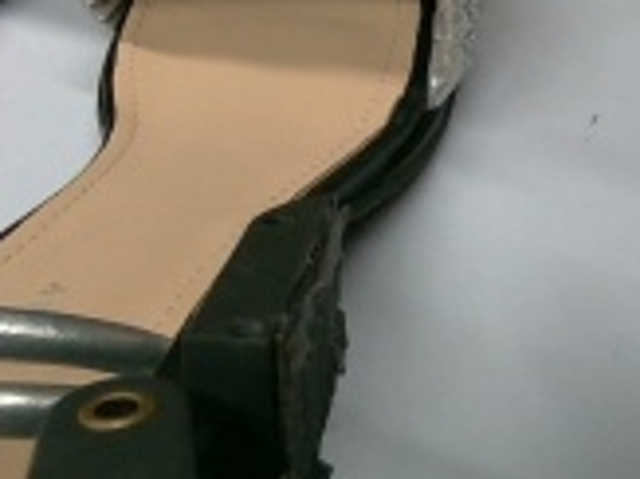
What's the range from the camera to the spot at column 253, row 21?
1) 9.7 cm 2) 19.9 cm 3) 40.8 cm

2

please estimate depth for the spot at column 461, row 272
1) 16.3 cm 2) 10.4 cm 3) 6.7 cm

1

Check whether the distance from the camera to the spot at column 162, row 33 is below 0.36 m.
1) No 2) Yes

2

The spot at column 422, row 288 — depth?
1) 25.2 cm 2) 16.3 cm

2

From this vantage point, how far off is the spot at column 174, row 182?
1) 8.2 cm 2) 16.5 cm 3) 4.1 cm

2

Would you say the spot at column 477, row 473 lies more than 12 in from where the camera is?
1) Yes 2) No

2

